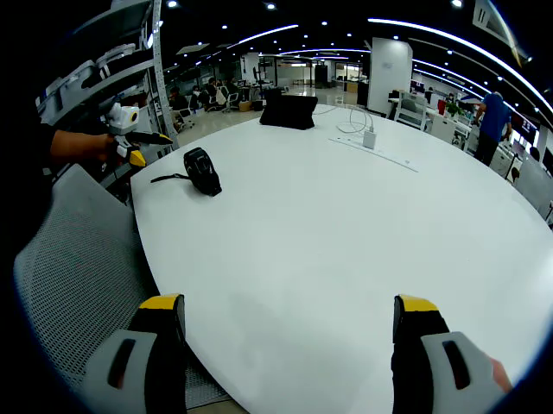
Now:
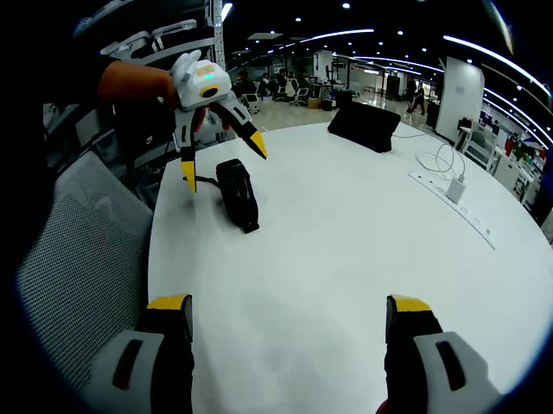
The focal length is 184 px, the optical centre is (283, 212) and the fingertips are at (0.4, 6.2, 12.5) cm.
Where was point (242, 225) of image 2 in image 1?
[210, 192]
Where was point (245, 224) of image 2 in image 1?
[212, 190]
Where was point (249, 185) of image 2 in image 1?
[210, 163]
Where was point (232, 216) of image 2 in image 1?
[201, 189]
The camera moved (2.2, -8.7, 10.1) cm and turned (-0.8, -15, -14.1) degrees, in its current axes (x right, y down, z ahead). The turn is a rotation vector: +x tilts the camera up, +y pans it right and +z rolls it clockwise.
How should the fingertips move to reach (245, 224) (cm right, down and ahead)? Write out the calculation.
In image 1: (212, 190)
Lens distortion: too large to triangulate
Depth by eye ≈ 26.4 cm
Right of the camera ≈ -5.6 cm
Down from the camera ≈ 1.8 cm
Offset = (right, down, depth) − fingertips = (-5.6, 1.8, 26.4) − (0.4, 6.2, 12.5) = (-6.0, -4.4, 13.9) cm
If I closed now, would that point be between the fingertips? no
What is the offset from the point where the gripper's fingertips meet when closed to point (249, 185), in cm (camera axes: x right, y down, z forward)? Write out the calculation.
In image 1: (210, 163)
Lens distortion: too large to triangulate
Depth by eye ≈ 25.3 cm
Right of the camera = (x − centre x) × depth ÷ focal length = (249 − 283) × 25.3 ÷ 184 = -4.7 cm
Down from the camera = (y − centre y) × depth ÷ focal length = (185 − 212) × 25.3 ÷ 184 = -3.7 cm
Offset = (right, down, depth) − fingertips = (-4.7, -3.7, 25.3) − (0.4, 6.2, 12.5) = (-5.1, -9.9, 12.8) cm
If I closed now, would that point be between the fingertips? no
